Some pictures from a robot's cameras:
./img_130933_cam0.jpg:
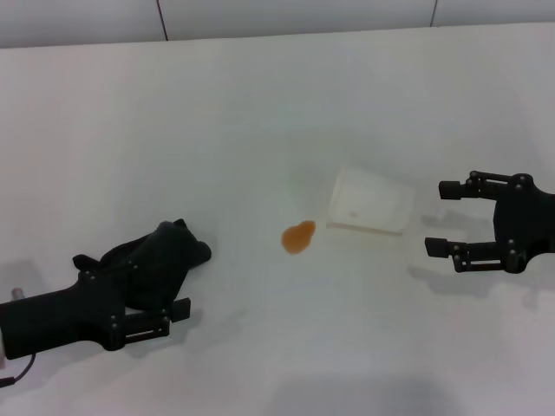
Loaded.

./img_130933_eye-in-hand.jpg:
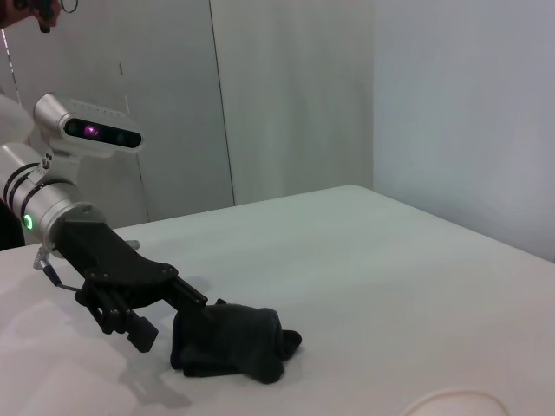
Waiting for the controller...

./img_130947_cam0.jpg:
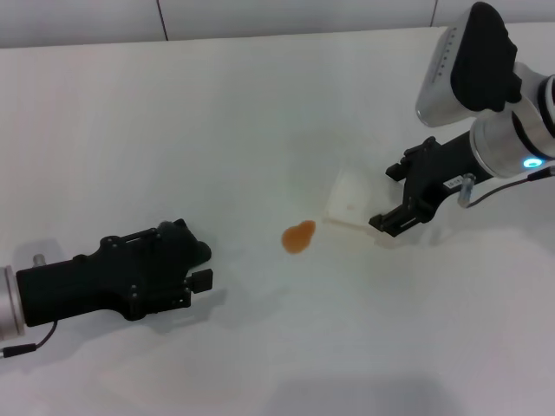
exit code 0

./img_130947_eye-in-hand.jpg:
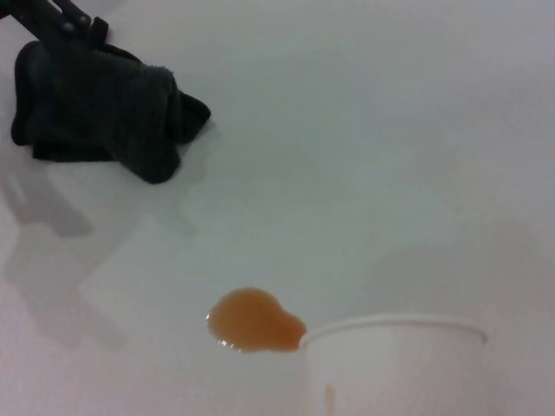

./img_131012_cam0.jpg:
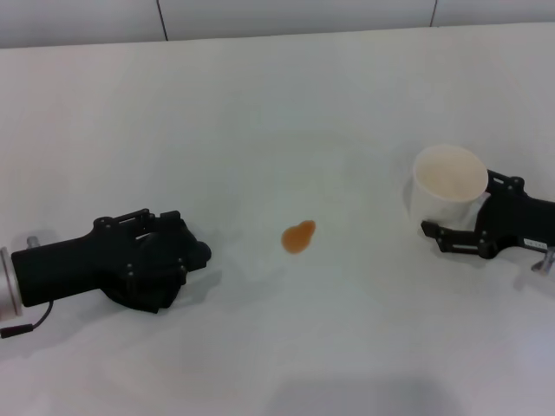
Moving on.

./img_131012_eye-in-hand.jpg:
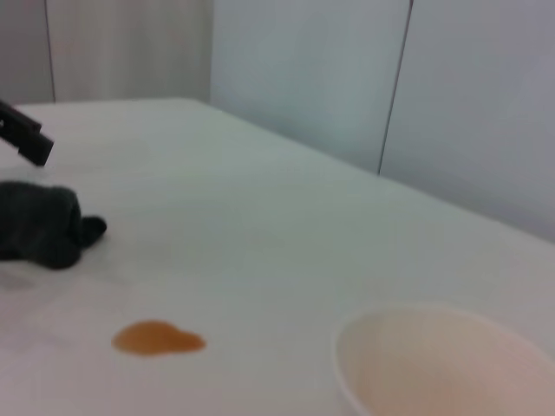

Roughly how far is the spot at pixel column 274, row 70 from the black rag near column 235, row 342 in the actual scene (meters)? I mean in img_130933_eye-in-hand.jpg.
1.1

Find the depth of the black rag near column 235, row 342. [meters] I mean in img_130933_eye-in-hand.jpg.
0.4

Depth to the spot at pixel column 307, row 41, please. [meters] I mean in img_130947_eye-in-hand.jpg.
0.4

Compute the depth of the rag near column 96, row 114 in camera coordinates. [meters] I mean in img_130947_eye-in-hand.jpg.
0.3

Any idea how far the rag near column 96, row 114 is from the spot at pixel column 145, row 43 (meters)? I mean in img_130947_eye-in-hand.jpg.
0.1

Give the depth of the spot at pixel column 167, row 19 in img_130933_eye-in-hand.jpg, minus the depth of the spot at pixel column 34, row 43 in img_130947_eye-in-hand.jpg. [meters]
1.5

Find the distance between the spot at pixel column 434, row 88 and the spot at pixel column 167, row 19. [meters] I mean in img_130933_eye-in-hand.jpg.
1.3

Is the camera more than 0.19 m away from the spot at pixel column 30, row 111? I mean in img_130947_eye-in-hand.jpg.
Yes

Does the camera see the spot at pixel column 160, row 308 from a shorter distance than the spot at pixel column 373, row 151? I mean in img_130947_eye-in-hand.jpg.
Yes

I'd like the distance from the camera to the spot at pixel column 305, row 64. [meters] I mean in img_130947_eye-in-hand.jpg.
0.4

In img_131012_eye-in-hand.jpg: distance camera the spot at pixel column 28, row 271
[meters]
0.3

